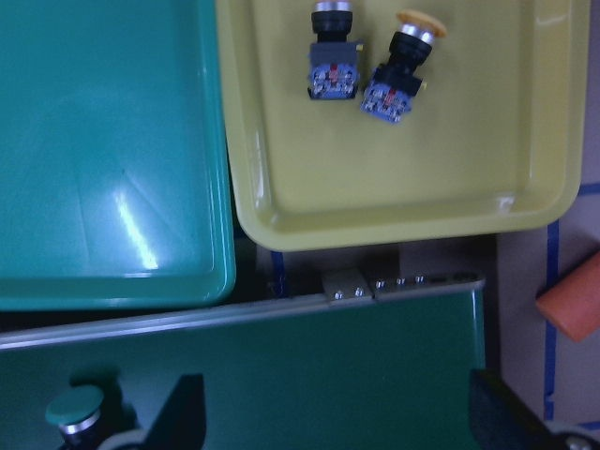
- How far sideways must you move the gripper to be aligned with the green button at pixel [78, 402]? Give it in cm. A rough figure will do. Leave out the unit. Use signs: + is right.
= -17
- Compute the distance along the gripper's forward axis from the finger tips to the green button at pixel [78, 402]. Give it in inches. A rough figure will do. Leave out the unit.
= 5
